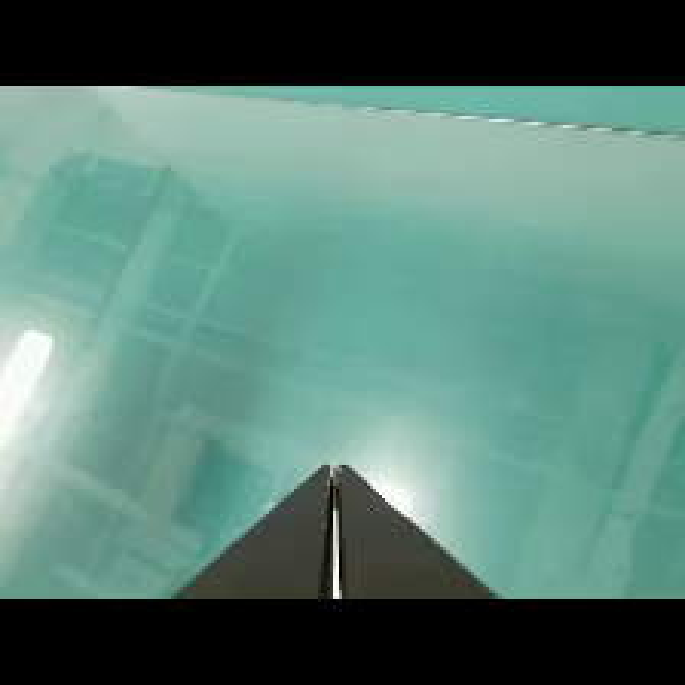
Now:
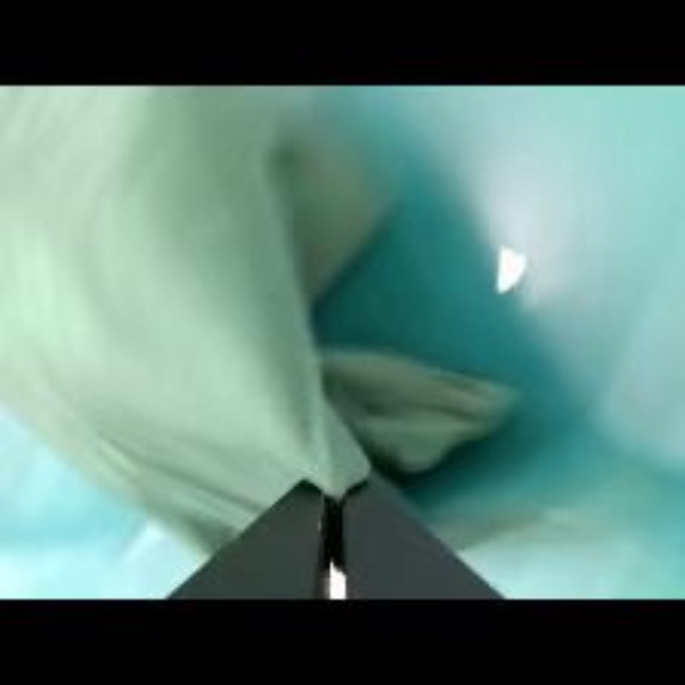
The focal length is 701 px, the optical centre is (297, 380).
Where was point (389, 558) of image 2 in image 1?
on the gripper
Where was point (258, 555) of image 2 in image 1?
on the gripper
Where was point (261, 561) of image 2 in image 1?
on the gripper
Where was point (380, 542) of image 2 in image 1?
on the gripper
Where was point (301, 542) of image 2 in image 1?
on the gripper
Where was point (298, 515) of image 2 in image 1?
on the gripper
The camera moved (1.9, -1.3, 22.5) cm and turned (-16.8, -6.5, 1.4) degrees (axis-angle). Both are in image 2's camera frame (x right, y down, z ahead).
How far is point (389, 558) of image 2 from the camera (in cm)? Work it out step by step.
In image 1: it moves with the camera, so can't triangulate
Depth by eye ≈ 12.0 cm
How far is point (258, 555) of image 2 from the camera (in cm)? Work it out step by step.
In image 1: it moves with the camera, so can't triangulate
Depth by eye ≈ 11.8 cm
